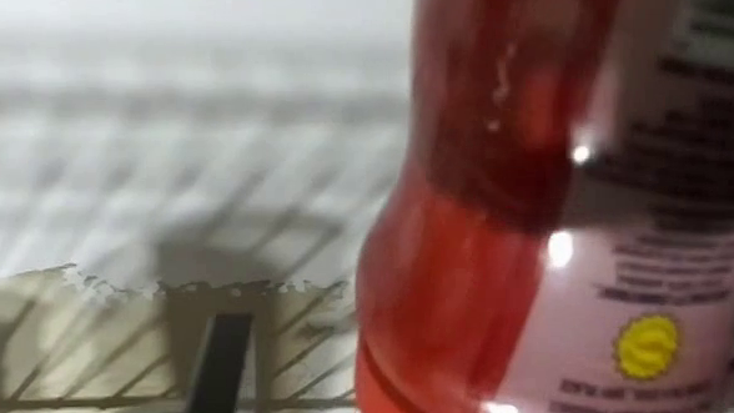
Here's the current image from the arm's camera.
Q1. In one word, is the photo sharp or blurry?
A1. Blurry

Q2. What's nearer the camera in this picture, the surface at (517,383) or the surface at (629,137)?
A2. the surface at (629,137)

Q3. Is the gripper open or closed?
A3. Can't tell from this view

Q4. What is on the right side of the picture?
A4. It is a red bottle with a printed label.

